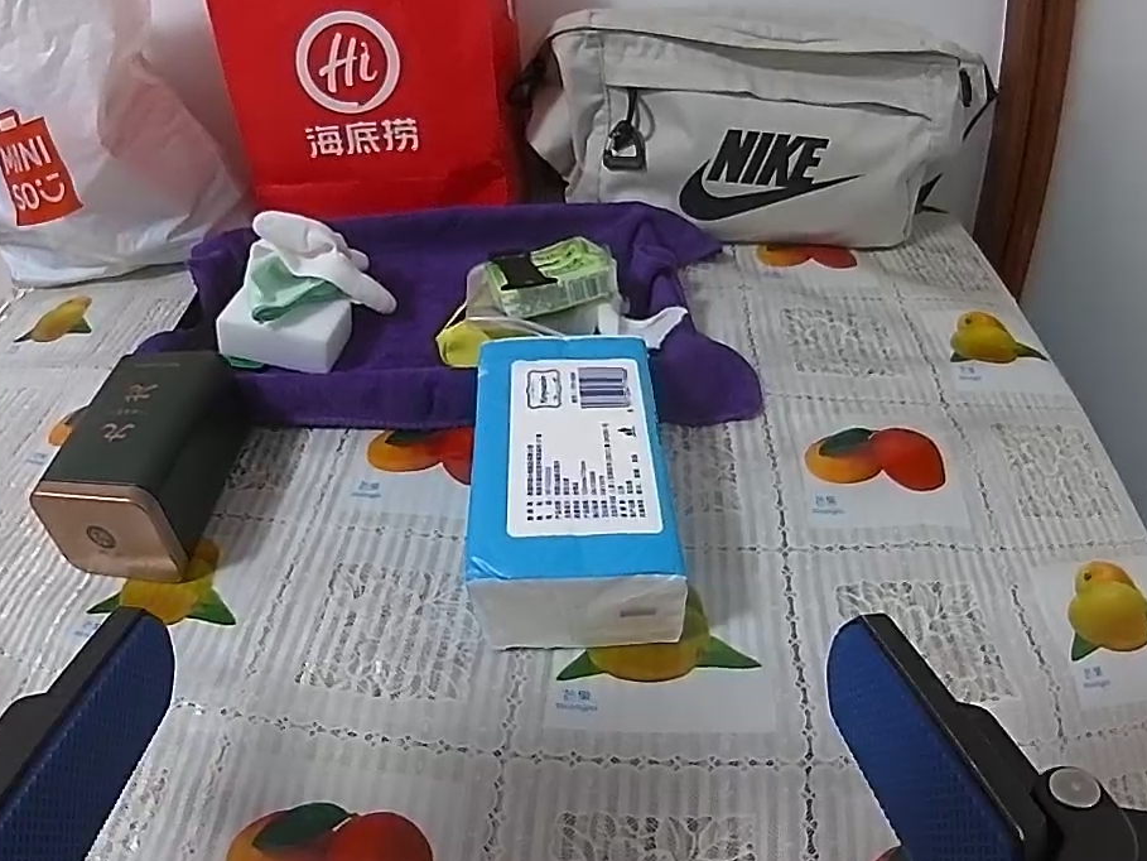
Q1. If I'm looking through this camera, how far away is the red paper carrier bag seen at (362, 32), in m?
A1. 0.540 m or so.

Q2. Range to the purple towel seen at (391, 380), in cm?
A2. The depth is 43.7 cm.

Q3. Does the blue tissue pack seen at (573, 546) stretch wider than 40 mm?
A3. yep

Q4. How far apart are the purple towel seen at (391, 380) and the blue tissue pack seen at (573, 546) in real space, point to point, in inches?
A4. Straight line: 6.8 in.

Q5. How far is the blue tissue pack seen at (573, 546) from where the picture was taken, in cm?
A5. Approximately 30.7 cm.

